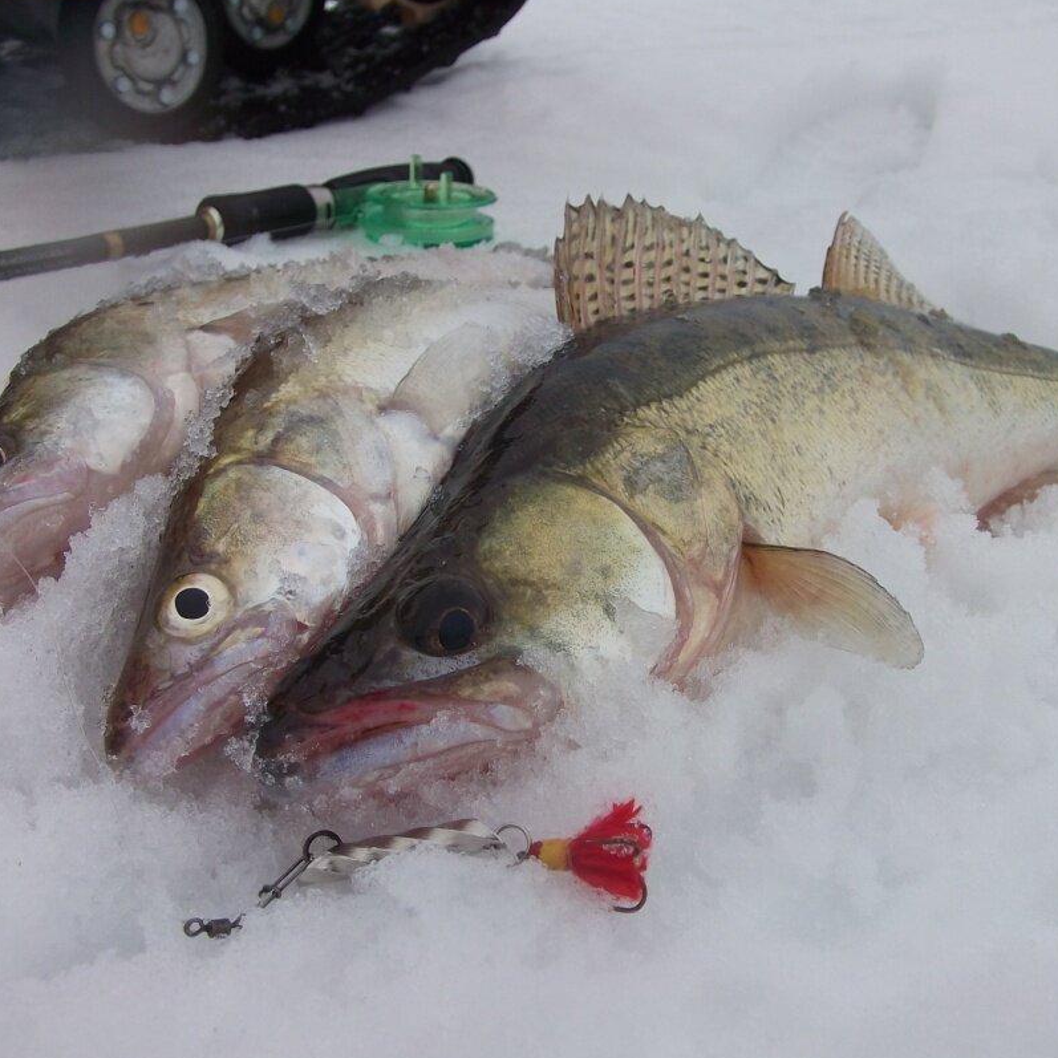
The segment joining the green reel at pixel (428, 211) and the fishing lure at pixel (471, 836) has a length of 41.9 cm.
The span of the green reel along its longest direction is 6.0 cm.
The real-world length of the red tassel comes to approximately 2.8 cm.
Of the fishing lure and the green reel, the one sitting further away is the green reel.
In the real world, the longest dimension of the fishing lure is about 11.2 cm.
